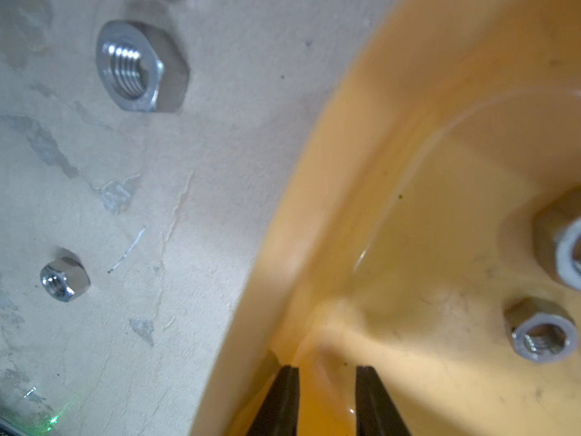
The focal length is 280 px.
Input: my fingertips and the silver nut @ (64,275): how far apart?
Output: Roughly 144 millimeters.
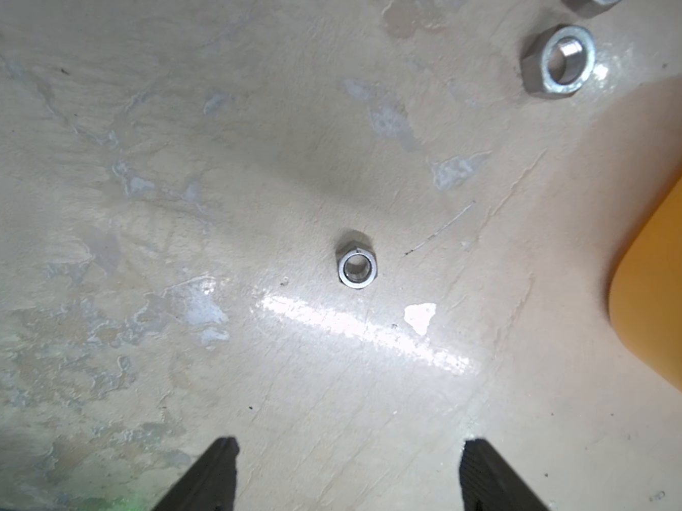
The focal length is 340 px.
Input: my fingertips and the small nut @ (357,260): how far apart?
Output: Roughly 85 millimeters.
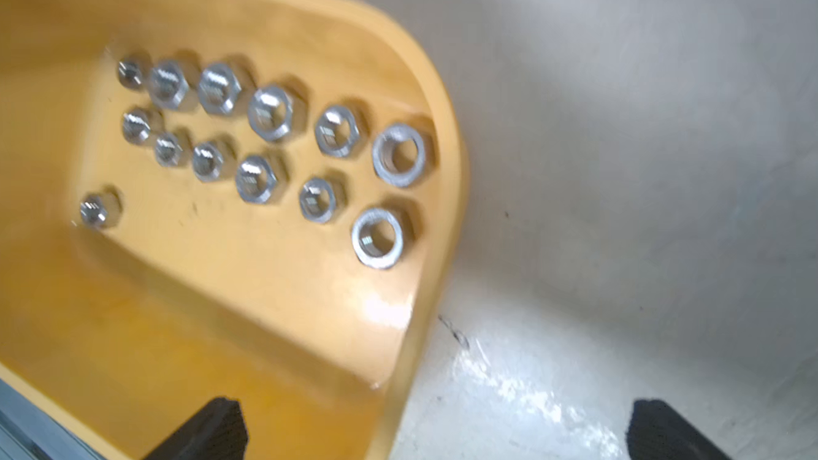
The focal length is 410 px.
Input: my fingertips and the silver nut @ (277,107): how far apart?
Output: Roughly 162 millimeters.
